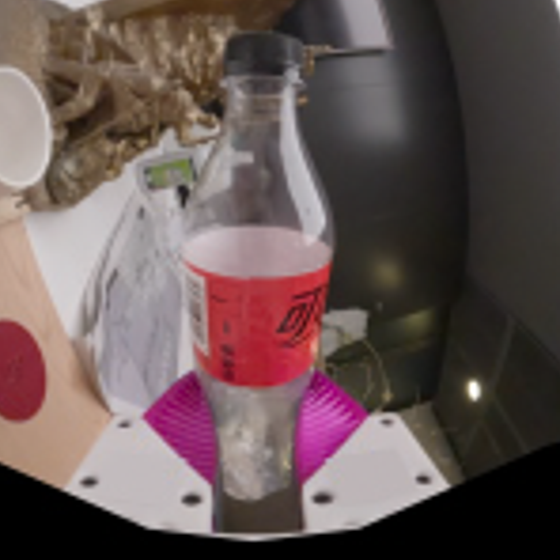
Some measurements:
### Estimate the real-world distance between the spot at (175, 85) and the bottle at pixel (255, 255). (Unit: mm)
~285 mm

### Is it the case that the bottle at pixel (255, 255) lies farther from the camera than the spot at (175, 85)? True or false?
false

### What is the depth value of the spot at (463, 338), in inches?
~121.2 in

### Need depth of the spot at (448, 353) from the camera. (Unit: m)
~3.487 m

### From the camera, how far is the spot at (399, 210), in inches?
~98.2 in

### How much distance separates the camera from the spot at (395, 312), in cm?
~295.3 cm

